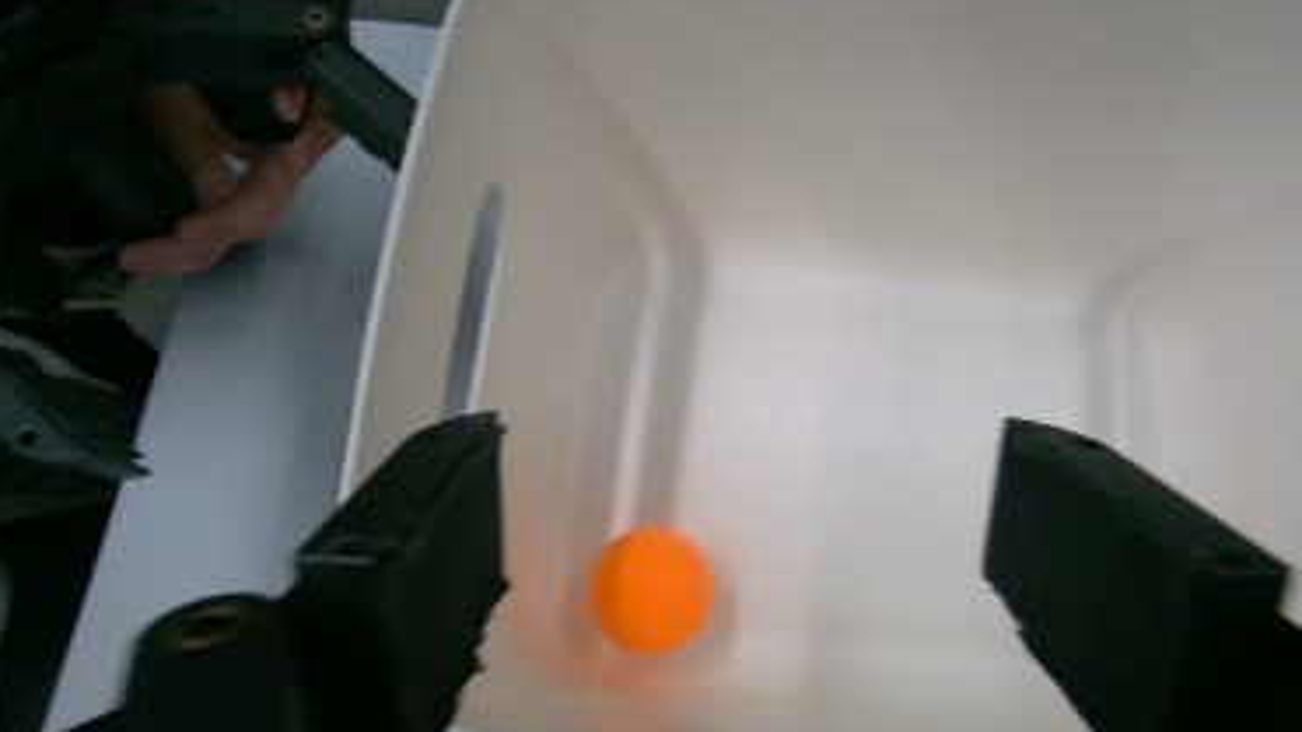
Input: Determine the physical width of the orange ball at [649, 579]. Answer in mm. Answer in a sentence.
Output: Width-wise, the orange ball at [649, 579] comes in at 39 millimetres.
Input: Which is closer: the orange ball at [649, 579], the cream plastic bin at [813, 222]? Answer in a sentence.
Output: Checking the orange ball at [649, 579] against the cream plastic bin at [813, 222], the one with less depth is the orange ball.
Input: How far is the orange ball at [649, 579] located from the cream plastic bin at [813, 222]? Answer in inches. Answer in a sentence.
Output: The 3D distance between the orange ball at [649, 579] and the cream plastic bin at [813, 222] comes to 5.8 inches.
